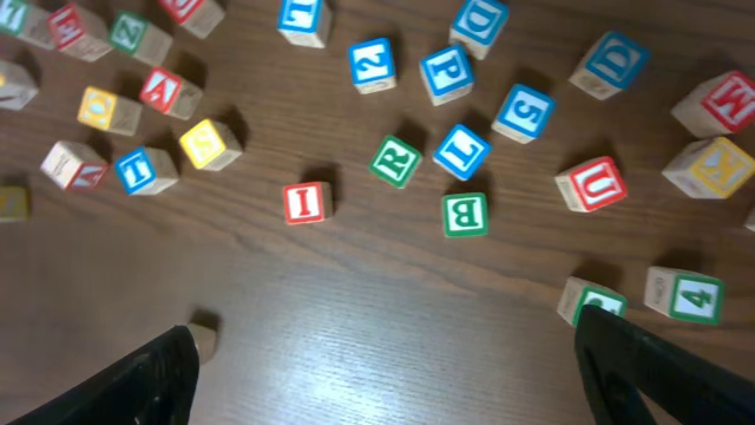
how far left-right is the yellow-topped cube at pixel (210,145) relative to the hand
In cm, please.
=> The off-center distance of the yellow-topped cube at pixel (210,145) from the gripper centerline is 13.0 centimeters to the left.
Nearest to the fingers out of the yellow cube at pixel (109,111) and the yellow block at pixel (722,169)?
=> Between the yellow block at pixel (722,169) and the yellow cube at pixel (109,111), the end-of-arm tool is nearest to the yellow block.
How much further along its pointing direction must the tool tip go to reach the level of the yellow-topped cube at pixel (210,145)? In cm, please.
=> In the pointing direction, the distance still to close between the jaws and the yellow-topped cube at pixel (210,145) is 22.2 centimeters.
